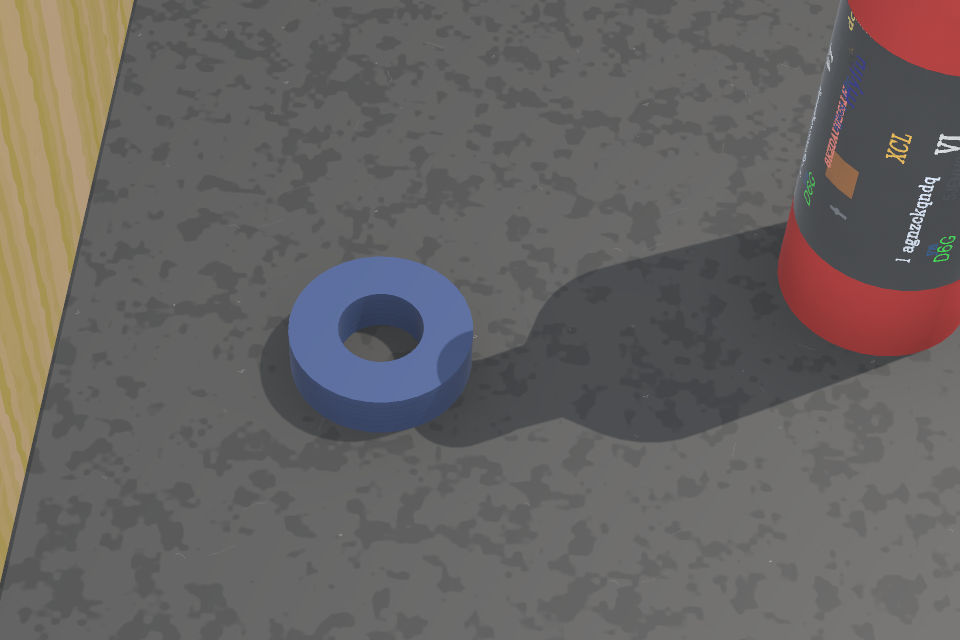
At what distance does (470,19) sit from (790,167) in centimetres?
15.6

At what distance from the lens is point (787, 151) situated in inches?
32.59

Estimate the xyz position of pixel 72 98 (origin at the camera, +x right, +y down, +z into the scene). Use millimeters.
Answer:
(-291, -158, 1420)

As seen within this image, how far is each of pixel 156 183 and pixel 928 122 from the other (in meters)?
0.314

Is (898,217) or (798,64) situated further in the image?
(798,64)

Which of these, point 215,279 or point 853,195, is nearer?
point 853,195

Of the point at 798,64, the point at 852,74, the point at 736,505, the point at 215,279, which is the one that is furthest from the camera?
the point at 798,64

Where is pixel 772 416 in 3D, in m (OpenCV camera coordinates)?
(0.109, 0.036, 0.744)

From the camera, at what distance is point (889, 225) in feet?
2.317

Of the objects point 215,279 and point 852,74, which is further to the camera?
point 215,279

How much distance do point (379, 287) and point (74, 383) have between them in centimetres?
11.9

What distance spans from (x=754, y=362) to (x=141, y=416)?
0.232 meters

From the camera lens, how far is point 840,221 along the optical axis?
0.719 metres

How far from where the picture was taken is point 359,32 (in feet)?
2.829

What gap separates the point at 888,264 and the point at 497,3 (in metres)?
0.241

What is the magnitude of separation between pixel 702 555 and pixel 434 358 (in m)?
0.121

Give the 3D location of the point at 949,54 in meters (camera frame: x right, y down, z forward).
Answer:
(0.151, -0.085, 0.639)

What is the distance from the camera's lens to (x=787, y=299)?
776 millimetres

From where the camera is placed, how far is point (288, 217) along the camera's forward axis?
0.796 metres

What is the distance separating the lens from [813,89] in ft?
2.791

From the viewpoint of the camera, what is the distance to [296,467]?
2.370 ft

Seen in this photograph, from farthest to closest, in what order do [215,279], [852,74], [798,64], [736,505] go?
[798,64], [215,279], [736,505], [852,74]

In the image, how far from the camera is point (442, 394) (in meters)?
0.730
